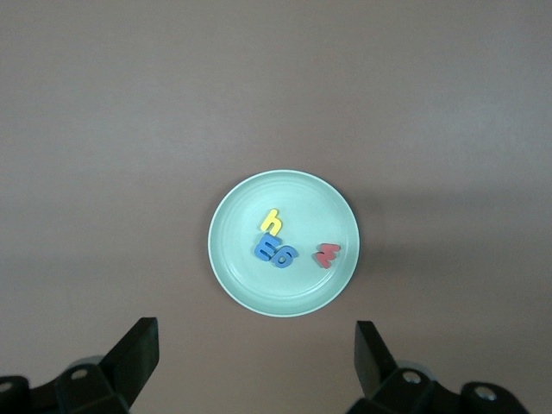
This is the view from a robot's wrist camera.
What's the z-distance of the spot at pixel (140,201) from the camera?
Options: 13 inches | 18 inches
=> 18 inches
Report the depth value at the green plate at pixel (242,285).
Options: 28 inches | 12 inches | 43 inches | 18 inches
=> 18 inches
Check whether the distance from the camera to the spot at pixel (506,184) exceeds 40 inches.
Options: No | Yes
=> No
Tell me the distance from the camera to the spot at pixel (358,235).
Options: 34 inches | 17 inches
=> 17 inches
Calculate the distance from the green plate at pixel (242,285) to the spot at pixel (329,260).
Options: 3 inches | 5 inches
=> 5 inches
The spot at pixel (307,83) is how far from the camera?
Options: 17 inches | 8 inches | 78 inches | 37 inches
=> 17 inches
